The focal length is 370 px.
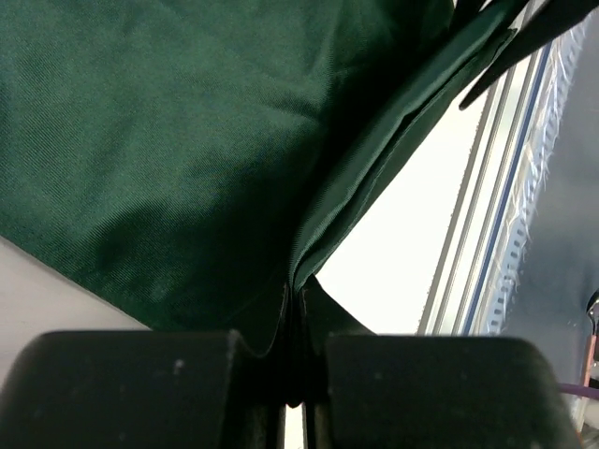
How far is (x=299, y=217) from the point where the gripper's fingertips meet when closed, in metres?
0.04

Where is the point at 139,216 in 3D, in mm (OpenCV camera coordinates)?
(-61, -4, 138)

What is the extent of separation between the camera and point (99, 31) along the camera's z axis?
4.76 inches

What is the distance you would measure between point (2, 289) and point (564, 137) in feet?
1.54

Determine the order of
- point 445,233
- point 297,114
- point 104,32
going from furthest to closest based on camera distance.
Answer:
point 445,233, point 297,114, point 104,32

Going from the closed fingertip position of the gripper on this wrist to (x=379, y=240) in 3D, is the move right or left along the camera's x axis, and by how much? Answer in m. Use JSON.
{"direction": "right", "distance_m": 0.053}

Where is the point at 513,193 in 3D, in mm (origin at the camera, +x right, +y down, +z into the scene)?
(192, -30, 328)

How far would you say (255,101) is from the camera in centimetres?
16.0

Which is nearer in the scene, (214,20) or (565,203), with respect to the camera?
(214,20)

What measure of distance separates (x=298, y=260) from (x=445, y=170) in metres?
0.17

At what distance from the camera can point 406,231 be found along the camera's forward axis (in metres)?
0.24

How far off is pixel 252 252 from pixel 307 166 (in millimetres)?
50

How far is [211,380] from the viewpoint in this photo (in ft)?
0.11

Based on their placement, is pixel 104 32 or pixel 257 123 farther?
pixel 257 123

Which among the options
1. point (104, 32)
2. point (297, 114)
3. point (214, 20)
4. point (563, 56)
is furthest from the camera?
point (563, 56)

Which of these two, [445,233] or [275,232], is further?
[445,233]

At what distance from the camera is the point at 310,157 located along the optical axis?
18.1 centimetres

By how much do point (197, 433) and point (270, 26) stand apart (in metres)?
0.16

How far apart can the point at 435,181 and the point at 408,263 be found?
6.0cm

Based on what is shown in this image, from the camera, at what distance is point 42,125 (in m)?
0.12

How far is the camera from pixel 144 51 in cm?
13.0

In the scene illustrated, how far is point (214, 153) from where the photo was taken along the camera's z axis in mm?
153

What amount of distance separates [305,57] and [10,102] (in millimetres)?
116

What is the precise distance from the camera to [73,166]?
123mm

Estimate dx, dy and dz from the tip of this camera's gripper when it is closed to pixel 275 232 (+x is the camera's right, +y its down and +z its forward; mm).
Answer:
(-8, -15, 26)

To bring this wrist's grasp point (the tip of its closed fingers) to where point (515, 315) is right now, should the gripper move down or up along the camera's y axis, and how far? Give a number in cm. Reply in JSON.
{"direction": "down", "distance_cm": 7.3}

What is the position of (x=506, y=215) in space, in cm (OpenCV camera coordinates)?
(18.5, -1.0, 32.6)
